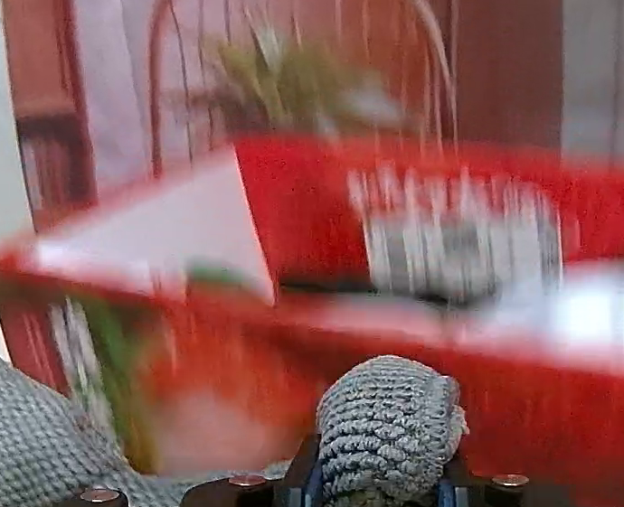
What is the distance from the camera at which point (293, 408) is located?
23.2cm

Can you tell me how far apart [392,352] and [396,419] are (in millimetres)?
81

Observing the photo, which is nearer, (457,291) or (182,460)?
(182,460)

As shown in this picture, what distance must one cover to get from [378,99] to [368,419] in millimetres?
611

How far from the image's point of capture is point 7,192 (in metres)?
1.22

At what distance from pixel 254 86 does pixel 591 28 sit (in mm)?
386

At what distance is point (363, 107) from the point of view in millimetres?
713

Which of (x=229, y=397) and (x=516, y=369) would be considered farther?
(x=229, y=397)

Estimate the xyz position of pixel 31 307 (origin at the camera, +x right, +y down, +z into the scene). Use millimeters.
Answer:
(-128, 23, 288)

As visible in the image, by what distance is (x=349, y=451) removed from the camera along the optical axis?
0.390 feet

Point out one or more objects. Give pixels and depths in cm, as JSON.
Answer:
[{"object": "box", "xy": [591, 384], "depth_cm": 17.6}]

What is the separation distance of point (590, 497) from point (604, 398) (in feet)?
0.12

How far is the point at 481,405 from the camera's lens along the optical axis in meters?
0.20

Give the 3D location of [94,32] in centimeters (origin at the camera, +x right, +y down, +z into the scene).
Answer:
(-30.7, -30.8, 87.4)

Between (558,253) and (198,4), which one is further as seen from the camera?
(198,4)

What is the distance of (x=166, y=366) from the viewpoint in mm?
256

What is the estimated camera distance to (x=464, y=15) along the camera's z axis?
61.9 cm

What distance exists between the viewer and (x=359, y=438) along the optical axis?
12.0 cm
